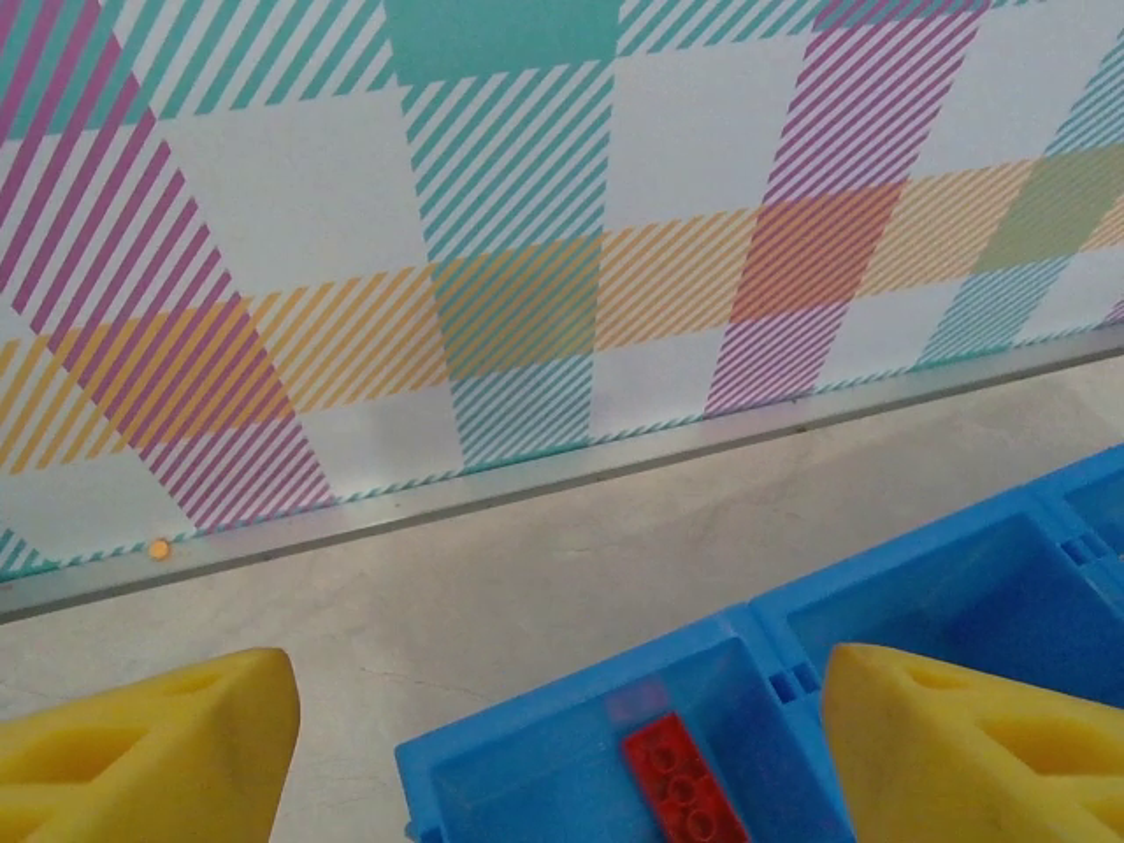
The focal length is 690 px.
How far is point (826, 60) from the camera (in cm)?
30.2
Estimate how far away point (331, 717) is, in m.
0.36
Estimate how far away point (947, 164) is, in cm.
37.2
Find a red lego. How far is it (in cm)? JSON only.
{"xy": [692, 808], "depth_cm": 31.8}
